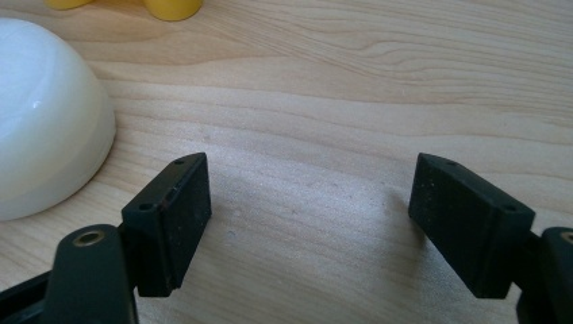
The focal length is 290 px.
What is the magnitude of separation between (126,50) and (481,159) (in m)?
0.165

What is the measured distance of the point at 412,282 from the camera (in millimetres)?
93

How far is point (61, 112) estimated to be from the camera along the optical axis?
8.8 cm

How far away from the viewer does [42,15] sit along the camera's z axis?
0.154 m

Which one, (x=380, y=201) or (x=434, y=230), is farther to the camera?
(x=380, y=201)

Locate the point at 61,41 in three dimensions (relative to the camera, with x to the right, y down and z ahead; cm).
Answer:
(-7.6, -4.1, 9.8)

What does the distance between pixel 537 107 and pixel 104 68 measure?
0.195 metres

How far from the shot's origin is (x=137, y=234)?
2.42 inches

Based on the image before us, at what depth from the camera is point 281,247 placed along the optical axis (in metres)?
0.098

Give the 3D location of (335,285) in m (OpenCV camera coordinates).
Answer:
(0.016, 0.039, 0.093)

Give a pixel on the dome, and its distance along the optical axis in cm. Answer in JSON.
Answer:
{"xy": [46, 115], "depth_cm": 8.5}

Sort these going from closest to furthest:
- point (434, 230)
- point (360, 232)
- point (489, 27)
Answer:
point (434, 230)
point (360, 232)
point (489, 27)

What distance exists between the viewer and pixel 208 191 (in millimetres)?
99

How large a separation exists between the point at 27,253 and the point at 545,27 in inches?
9.69

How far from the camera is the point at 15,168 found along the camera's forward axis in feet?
0.273

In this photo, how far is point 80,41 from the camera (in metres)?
0.145

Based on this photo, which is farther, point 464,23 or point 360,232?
point 464,23

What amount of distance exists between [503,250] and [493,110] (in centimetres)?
8.7
